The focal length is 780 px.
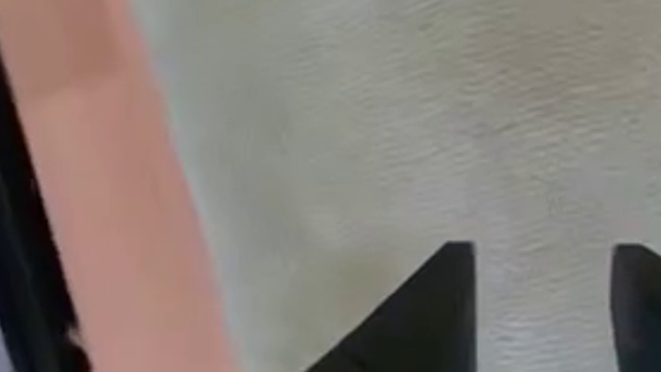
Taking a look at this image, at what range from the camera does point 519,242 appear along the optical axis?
180mm

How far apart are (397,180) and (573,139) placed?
0.05 m

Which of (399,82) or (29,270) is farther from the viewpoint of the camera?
(29,270)

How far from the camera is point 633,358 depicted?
0.298 ft

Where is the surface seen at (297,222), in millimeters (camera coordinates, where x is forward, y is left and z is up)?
(221, 8, -10)

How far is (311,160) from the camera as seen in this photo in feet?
0.70

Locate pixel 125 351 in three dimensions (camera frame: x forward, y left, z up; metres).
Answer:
(0.261, 0.062, -0.051)

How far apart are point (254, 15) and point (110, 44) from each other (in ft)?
0.17

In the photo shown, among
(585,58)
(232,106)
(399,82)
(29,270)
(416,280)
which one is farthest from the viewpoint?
(29,270)

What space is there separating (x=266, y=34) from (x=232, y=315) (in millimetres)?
82

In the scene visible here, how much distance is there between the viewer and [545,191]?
174mm

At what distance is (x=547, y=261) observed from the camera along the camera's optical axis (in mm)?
176

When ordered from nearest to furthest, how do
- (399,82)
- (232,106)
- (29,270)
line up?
(399,82), (232,106), (29,270)

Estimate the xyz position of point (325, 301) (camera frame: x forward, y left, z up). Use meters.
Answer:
(0.220, 0.000, -0.032)

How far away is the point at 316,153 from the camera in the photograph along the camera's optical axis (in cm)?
21.4

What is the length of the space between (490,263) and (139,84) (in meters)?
0.12

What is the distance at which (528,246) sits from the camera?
0.18 meters

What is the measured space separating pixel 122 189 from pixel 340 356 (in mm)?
189

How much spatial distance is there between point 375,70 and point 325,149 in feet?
0.09

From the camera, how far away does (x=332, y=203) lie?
21.3cm

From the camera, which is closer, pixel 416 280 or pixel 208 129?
pixel 416 280

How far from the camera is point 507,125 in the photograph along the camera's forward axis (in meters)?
0.18

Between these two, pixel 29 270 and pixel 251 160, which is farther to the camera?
pixel 29 270
